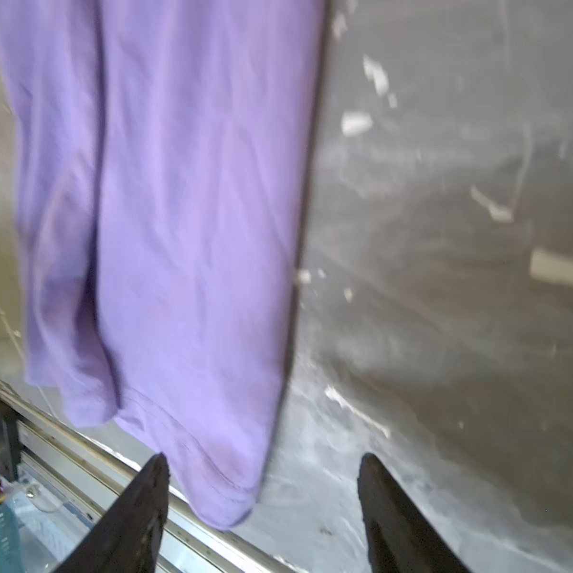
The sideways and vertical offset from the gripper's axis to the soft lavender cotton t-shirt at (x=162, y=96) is 39 millimetres to the left and 95 millimetres up.
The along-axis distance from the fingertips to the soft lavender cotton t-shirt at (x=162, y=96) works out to 93 millimetres.
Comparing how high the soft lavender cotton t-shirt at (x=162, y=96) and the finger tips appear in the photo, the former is higher.
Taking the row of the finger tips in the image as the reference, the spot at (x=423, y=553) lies below it.
